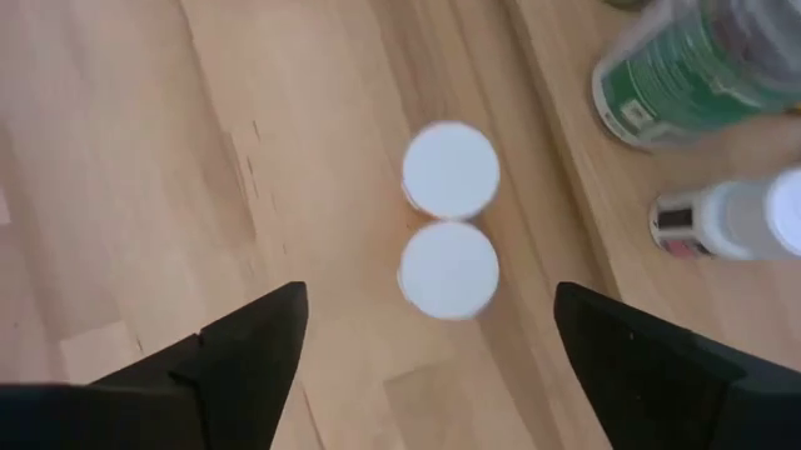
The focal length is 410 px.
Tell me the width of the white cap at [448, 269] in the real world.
roughly 1.8 in

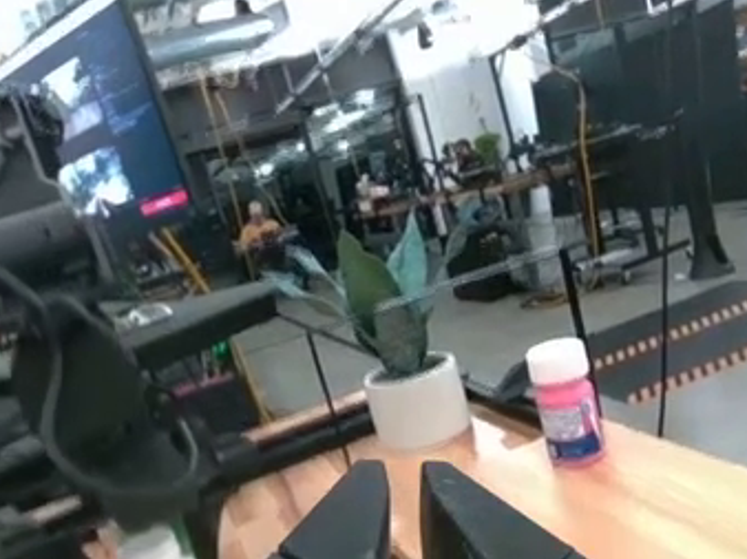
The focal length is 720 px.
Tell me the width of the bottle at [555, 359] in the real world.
roughly 1.5 in

